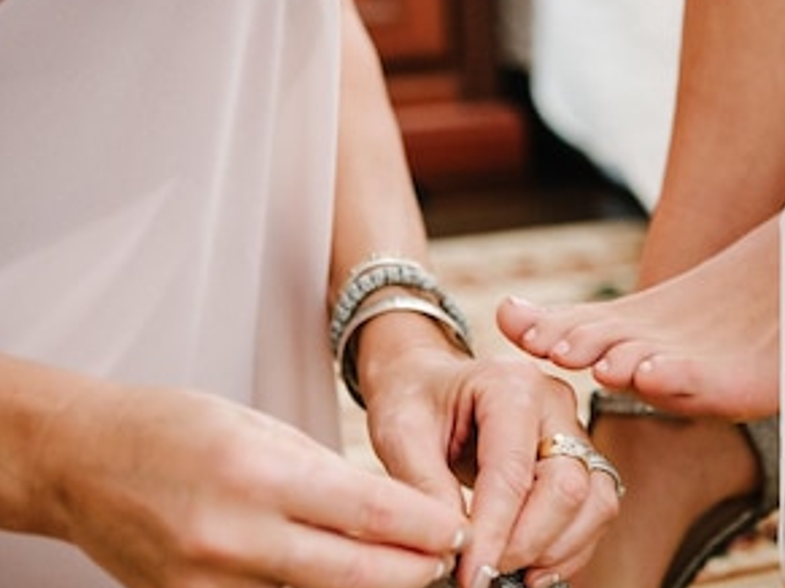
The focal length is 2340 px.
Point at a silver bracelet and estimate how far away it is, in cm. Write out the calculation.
Position in the image: (387, 279)
Opposite edges: (338, 295), (462, 311)
Size in pixels = sqrt((462 - 338)^2 + (311 - 295)^2) = 125 px
True size: about 5.1 cm
Distance = focal length * true size / size in pixels = 2340 * 5.1 / 125 = 95.5 cm
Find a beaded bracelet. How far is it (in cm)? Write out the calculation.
Position in the image: (373, 306)
Opposite edges: (330, 335), (443, 289)
Size in pixels = sqrt((443 - 330)^2 + (335 - 289)^2) = 122 px
True size: about 4.9 cm
Distance = focal length * true size / size in pixels = 2340 * 4.9 / 122 = 94.0 cm
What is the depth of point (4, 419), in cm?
71.4
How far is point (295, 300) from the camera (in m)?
0.974
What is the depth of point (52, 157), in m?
0.910
